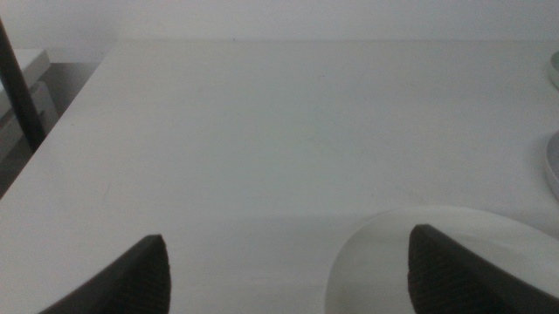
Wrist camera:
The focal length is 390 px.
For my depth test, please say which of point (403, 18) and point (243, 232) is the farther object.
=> point (403, 18)
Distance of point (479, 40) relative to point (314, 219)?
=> 48.9 centimetres
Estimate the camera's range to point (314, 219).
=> 31.5 centimetres
